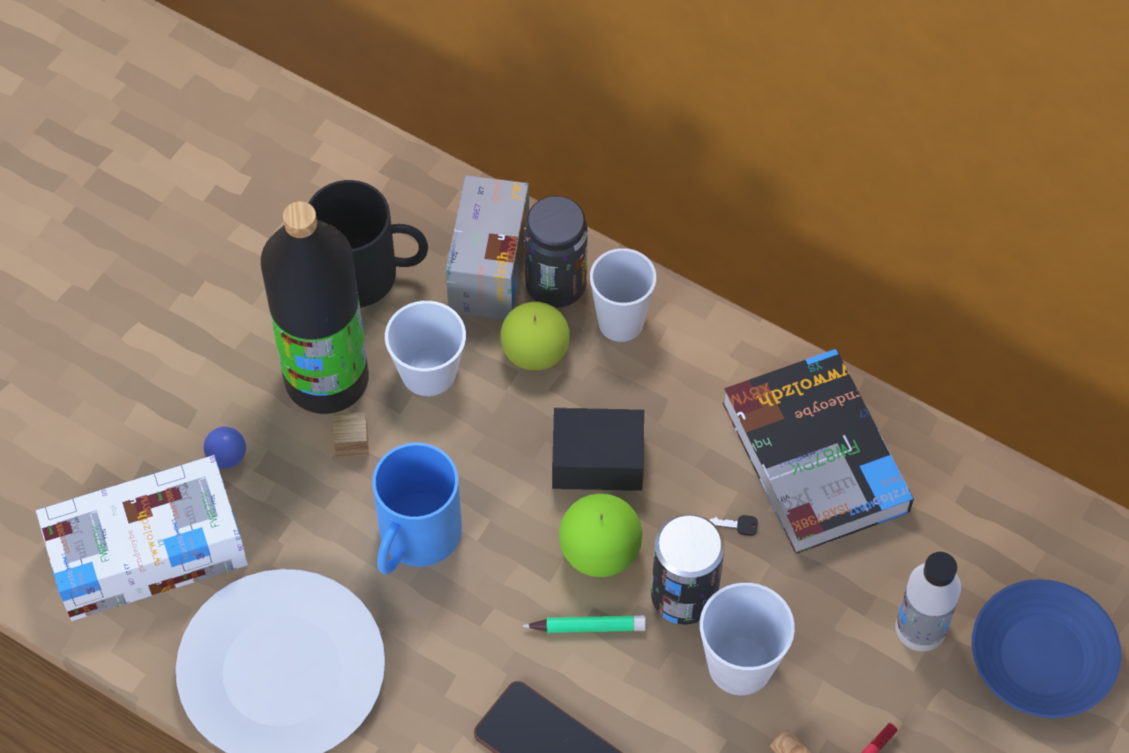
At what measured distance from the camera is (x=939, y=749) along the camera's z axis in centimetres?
238.5

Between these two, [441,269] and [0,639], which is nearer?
[441,269]

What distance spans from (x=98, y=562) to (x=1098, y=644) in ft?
3.19

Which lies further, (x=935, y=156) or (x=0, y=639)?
(x=0, y=639)

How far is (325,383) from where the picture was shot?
2501mm

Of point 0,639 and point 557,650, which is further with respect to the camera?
point 0,639

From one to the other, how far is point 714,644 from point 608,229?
72.2 cm

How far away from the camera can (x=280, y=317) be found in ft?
7.89

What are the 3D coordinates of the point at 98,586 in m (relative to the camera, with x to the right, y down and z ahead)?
(-0.449, 0.203, 2.401)

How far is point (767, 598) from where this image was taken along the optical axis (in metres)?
2.37

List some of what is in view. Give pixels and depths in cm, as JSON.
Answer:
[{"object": "cup", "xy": [426, 346], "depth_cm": 258.6}, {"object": "bottle", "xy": [929, 603], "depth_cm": 234.0}]

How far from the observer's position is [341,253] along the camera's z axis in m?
2.36

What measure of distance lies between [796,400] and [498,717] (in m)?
0.45

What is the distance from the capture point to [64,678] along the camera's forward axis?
3375 millimetres

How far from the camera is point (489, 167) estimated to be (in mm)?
3026

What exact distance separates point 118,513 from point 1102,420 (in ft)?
3.48

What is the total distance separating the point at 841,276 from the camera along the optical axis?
2774 millimetres

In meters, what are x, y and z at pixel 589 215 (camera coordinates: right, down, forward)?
(0.030, -0.193, 2.983)
